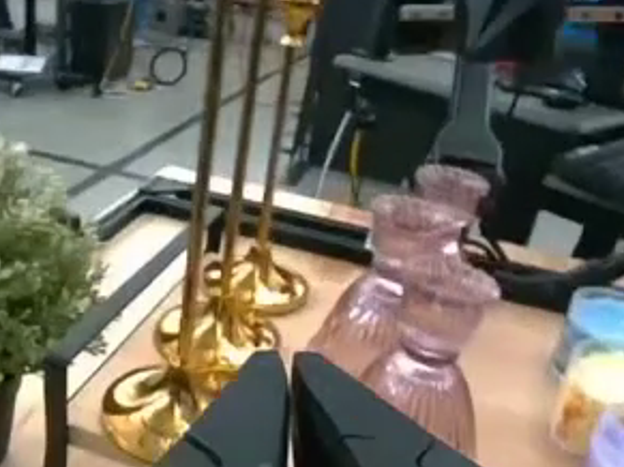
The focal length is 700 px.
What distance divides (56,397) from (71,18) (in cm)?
367.0

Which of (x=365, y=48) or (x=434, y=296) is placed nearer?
(x=434, y=296)

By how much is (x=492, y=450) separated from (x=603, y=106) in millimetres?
982

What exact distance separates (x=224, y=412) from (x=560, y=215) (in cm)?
106.4

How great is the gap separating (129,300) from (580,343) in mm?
226

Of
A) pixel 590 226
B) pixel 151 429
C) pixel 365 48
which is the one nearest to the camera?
pixel 151 429

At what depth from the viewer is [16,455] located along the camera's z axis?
45.1cm

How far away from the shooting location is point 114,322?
313 mm

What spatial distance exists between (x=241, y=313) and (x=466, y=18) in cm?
27.9

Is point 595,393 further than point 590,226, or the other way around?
point 590,226

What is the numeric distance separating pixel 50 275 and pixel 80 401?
0.320 feet

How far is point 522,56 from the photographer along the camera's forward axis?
500mm

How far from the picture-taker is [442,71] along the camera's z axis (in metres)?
1.16

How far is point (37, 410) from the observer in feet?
1.62

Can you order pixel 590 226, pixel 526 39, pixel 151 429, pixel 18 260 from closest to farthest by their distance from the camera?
pixel 151 429, pixel 18 260, pixel 526 39, pixel 590 226

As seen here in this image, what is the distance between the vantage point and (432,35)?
1.829 feet

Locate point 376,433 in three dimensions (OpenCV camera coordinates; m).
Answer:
(0.007, 0.022, 0.077)

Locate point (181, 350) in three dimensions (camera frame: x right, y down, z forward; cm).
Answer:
(-5.6, 5.0, 29.2)

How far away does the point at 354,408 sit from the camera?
0.08 m

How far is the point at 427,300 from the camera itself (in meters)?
0.30

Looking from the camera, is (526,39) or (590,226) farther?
(590,226)

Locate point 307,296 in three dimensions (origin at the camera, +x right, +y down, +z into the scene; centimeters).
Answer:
(-0.4, 3.9, 43.3)

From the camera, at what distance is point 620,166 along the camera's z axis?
1028 millimetres
